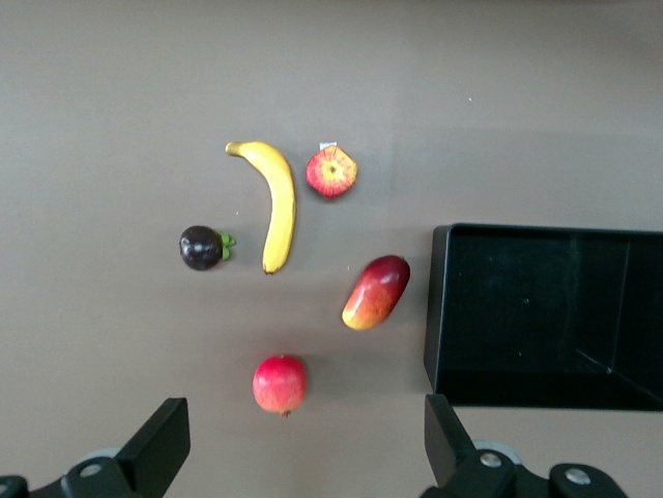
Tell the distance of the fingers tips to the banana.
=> 43.3 centimeters.
